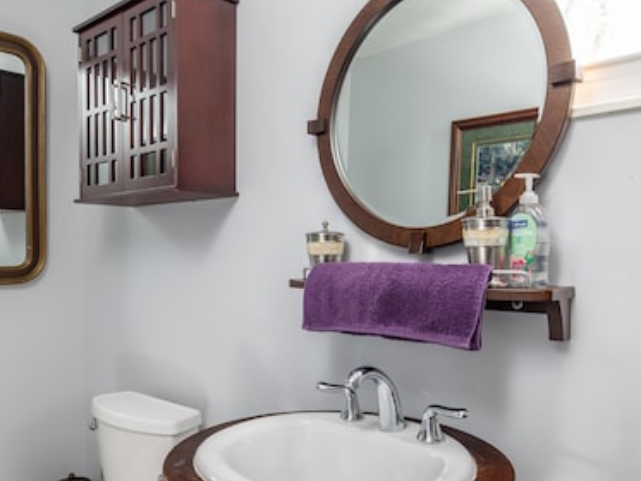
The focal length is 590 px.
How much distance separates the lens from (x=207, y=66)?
1.69 meters

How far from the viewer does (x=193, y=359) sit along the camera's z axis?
6.29ft

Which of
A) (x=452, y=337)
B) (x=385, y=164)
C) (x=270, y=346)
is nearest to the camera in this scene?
(x=452, y=337)

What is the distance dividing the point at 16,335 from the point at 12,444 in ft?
1.32

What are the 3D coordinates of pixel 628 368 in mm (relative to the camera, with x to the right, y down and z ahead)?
(546, 229, 1062)

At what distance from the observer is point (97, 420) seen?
6.01 feet

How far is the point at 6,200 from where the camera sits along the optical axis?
212 centimetres

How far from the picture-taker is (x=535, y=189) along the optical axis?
1.19 meters

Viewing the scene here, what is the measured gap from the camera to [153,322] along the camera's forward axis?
2063 mm

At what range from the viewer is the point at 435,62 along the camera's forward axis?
4.39 ft

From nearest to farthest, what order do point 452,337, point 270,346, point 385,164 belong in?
point 452,337
point 385,164
point 270,346

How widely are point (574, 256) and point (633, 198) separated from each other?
5.6 inches

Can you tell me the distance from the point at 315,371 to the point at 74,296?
127cm

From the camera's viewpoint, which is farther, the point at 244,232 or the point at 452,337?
the point at 244,232

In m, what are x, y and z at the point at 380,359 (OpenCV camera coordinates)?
(0.14, 0.29, 1.42)

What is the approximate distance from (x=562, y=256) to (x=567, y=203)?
102 millimetres

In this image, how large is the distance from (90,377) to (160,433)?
2.60ft

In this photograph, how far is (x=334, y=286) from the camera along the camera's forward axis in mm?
1268

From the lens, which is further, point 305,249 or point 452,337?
point 305,249

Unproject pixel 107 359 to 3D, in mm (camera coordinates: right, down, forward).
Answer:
(-839, 471, 2267)

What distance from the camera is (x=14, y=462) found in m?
2.12

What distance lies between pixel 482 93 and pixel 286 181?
1.94ft

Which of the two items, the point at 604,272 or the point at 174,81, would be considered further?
the point at 174,81
